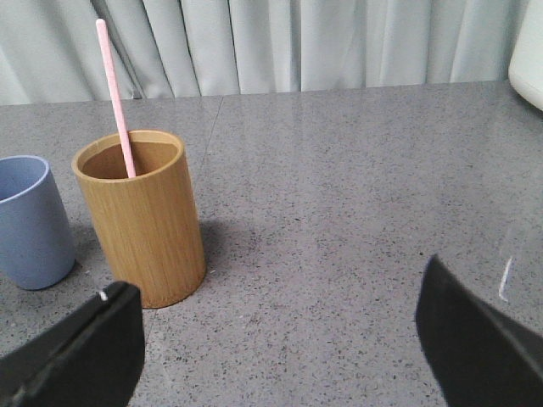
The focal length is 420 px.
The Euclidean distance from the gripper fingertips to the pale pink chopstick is 297mm.
